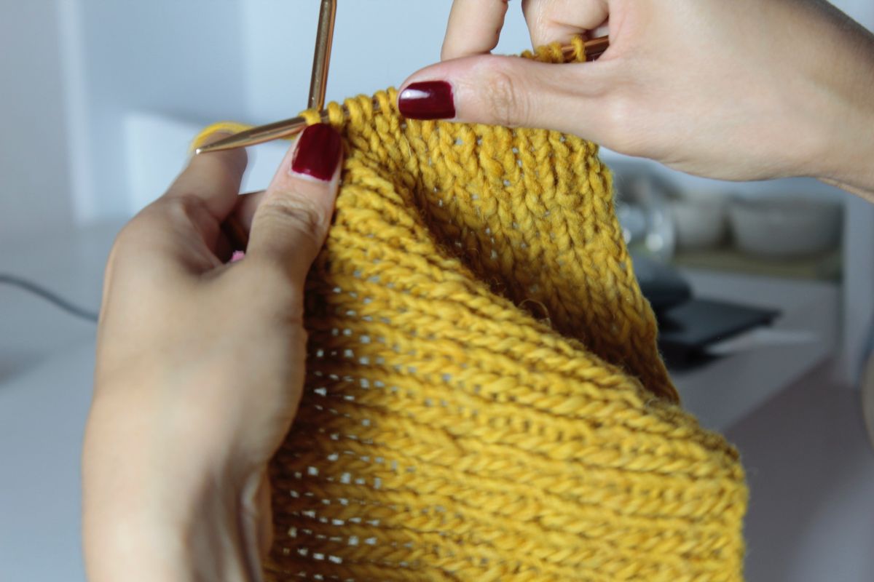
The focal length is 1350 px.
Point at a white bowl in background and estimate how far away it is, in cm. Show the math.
Position in the image: (784, 225)
Edges: (730, 223), (840, 227)
Span in pixels = √((840 − 730)² + (227 − 223)²) = 110 px
True span ≈ 13.5 cm
Distance from the camera = focal length × true span / span in pixels = 1350 × 13.5 / 110 = 165.7 cm
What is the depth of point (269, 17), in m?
1.959
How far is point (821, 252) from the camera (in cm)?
164.5
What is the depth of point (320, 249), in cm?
73.9
